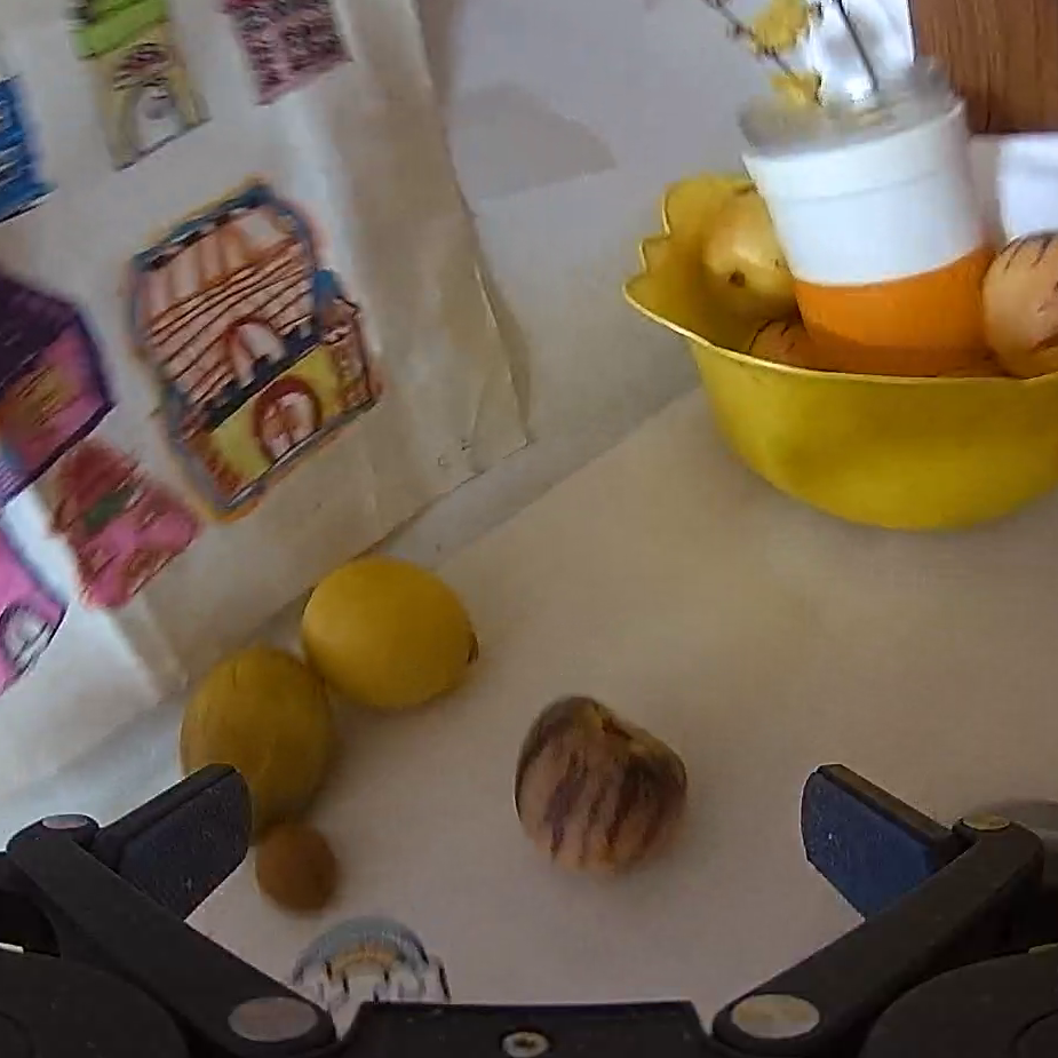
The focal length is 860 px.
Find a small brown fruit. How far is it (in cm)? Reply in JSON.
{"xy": [602, 792], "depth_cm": 22.7}
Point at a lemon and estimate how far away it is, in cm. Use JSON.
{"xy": [386, 633], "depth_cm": 29.1}
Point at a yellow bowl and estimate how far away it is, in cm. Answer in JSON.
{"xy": [881, 452], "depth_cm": 26.4}
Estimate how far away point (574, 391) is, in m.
0.378
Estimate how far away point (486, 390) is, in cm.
34.8
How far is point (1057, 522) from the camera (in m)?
0.295
